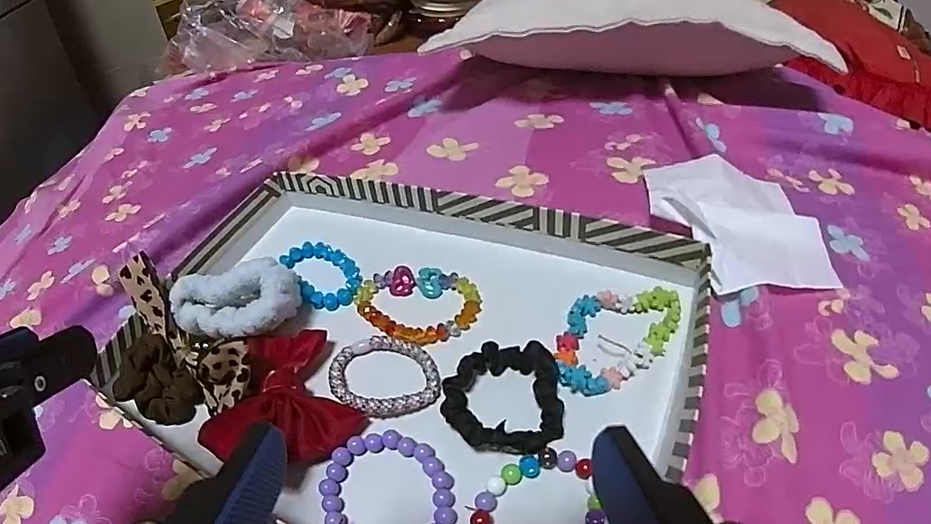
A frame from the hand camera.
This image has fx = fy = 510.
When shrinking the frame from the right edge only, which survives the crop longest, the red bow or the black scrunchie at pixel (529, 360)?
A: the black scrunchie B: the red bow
B
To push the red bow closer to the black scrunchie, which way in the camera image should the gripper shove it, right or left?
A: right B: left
A
